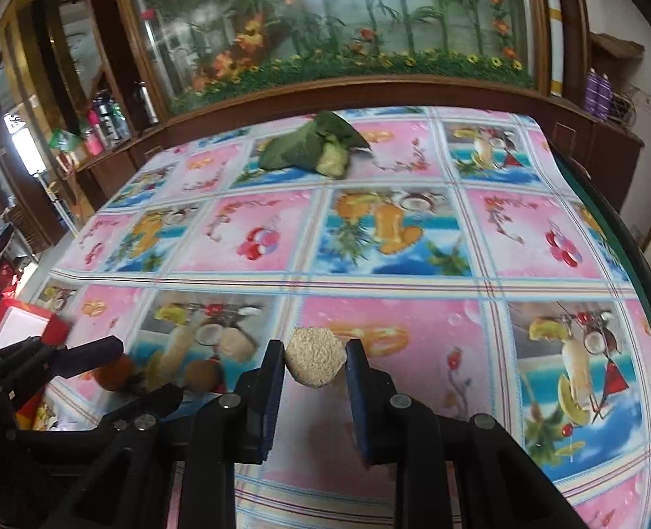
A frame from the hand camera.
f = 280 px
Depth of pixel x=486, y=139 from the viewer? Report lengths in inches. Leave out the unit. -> 12.7
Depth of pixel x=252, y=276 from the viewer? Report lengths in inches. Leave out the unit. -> 8.9
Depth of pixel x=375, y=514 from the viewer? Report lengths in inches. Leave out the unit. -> 3.8
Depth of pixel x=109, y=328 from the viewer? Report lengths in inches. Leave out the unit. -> 8.3
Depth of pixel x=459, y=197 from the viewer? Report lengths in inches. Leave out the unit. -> 10.3
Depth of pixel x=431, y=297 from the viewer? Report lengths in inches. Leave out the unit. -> 7.3
